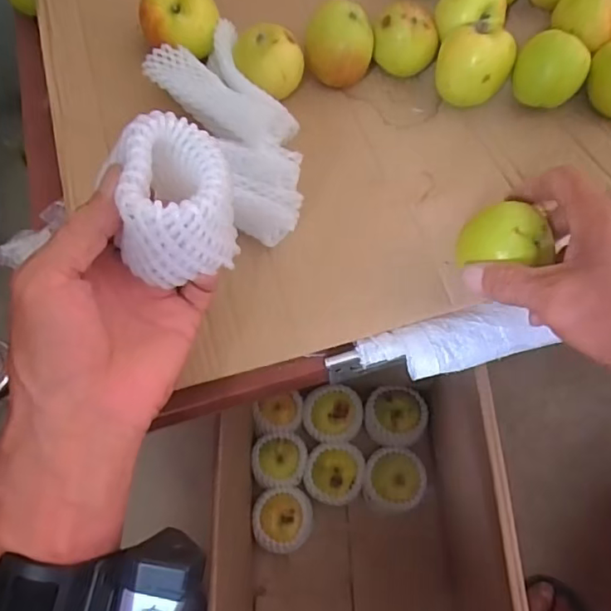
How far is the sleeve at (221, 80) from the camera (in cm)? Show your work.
Edge pixels: (218, 21), (295, 136)
Actual span ≈ 11.2 cm
Span in the image = √((295 − 218)² + (136 − 21)²) = 138 px
Focal length ≈ 530 px
Depth = focal length × actual span / span in the image = 530 × 11.2 / 138 = 43.0 cm
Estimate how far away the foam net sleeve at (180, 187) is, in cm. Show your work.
Edge pixels: (170, 111), (170, 289)
Actual span ≈ 8.8 cm
Span in the image = 289 − 111 = 178 px
Depth = focal length × actual span / span in the image = 530 × 8.8 / 178 = 26.2 cm
